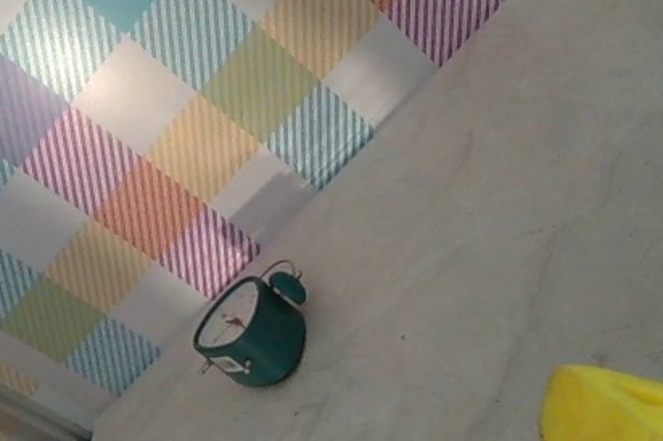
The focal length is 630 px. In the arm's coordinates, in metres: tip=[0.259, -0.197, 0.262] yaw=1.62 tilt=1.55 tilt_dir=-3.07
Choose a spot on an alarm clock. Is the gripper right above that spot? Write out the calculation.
Alarm clock: pixel (253, 329)
Going straight down, the gripper lands: below the image
Offset right in the image ≈ -0.190 m
Offset up in the image ≈ 0.312 m
Image right, in the arm's axes = (cos(yaw), sin(yaw)) = (cos(1.62), sin(1.62)) = (-0.049, 0.999)
Image up, in the arm's axes = (-sin(yaw), cos(yaw)) = (-0.999, -0.049)
Move = offset right × image right + offset up × image up = -0.190 × (-0.049, 0.999) + 0.312 × (-0.999, -0.049) = (-0.302, -0.205) m
Goal = tip + move = (0.259, -0.197) + (-0.302, -0.205) = (-0.043, -0.402) m
Length of the move = √((-0.302)² + (-0.205)²) = 0.365 m
Lined up (within 0.02 m)? 0.365 ≥ 0.02, so no
